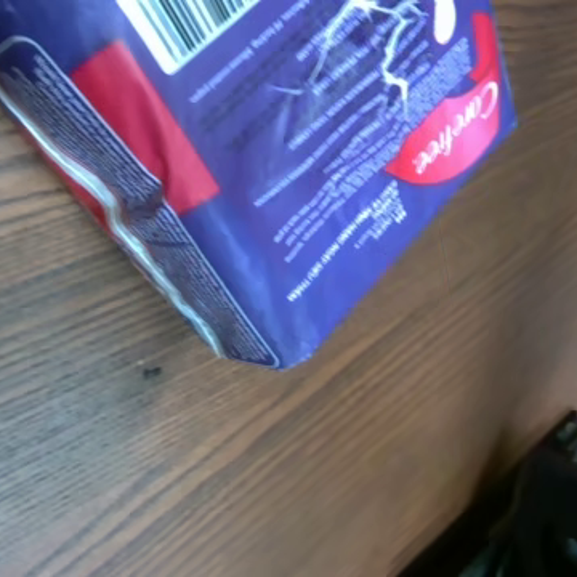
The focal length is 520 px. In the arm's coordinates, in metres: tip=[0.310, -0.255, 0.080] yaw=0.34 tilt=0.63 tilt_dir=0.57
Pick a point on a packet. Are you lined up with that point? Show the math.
Packet: pixel (262, 133)
Spot straight below the gripper: (67, 320)
Offset right in the image ≈ 0.032 m
Offset up in the image ≈ 0.059 m
Image right, in the arm's axes = (cos(yaw), sin(yaw)) = (cos(0.34), sin(0.34)) = (0.943, 0.333)
Image up, in the arm's axes = (-sin(yaw), cos(yaw)) = (-0.333, 0.943)
Move = offset right * image right + offset up * image up = 0.032 * (0.943, 0.333) + 0.059 * (-0.333, 0.943) = (0.011, 0.066) m
New position = tip + move = (0.310, -0.255) + (0.011, 0.066) = (0.321, -0.189) m
Distance to move = sqrt(0.011^2 + 0.066^2) = 0.067 m
Lined up (within 0.02 m)? 0.067 >= 0.02, so no
